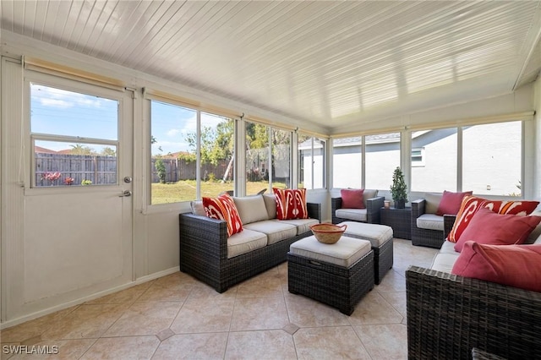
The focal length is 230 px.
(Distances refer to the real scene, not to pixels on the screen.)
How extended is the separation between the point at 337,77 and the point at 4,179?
334cm

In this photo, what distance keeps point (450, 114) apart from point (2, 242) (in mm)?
6042

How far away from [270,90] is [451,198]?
339cm

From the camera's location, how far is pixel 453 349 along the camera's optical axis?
1.01m

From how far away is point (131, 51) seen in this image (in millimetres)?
2164

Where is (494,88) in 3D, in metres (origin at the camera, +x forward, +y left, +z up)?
(3.48, -3.38, 1.39)

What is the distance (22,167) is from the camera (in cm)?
188

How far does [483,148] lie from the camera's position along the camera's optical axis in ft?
12.7

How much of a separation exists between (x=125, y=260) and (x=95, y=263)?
268 millimetres

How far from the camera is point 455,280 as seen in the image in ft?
3.38

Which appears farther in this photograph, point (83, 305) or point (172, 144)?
point (172, 144)

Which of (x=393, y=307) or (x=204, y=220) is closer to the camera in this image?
(x=393, y=307)

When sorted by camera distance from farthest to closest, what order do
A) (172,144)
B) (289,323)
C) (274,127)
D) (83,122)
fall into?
(274,127)
(172,144)
(83,122)
(289,323)

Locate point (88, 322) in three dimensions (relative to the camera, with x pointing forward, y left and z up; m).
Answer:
(1.85, 1.46, -1.14)

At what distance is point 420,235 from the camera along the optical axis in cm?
370

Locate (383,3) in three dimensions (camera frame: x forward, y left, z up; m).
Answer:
(1.61, -0.79, 1.23)

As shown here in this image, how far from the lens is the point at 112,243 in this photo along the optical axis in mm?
2355

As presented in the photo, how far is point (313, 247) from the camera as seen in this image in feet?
7.09

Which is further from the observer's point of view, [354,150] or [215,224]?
[354,150]

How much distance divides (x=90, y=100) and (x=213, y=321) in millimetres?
2348

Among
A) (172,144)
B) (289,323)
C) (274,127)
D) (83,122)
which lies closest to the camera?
(289,323)

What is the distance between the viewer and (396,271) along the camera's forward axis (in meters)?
2.74

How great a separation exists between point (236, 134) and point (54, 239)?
245 cm
